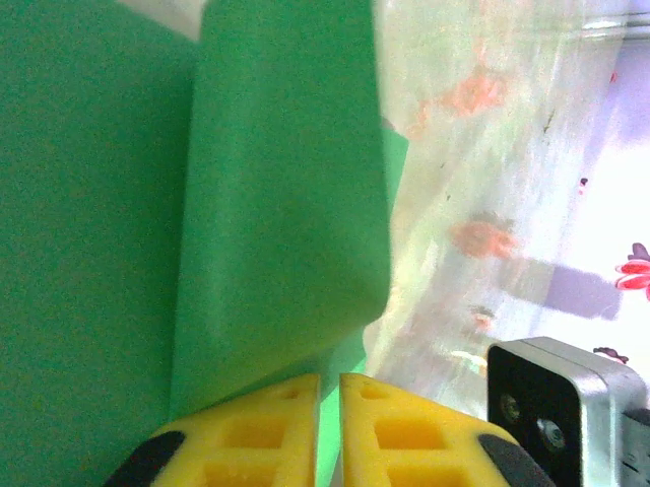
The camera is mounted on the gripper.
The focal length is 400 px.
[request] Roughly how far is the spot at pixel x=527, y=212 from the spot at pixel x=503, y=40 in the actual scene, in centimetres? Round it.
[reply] About 17 centimetres.
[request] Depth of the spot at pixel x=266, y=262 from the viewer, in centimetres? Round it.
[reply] About 7 centimetres.
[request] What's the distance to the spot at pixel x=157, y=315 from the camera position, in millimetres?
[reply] About 62 millimetres.
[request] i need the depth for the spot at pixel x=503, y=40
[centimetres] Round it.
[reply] About 16 centimetres.
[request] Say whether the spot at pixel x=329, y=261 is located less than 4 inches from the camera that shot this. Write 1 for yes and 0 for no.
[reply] 1
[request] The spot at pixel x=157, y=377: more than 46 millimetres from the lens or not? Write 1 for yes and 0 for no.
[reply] 1
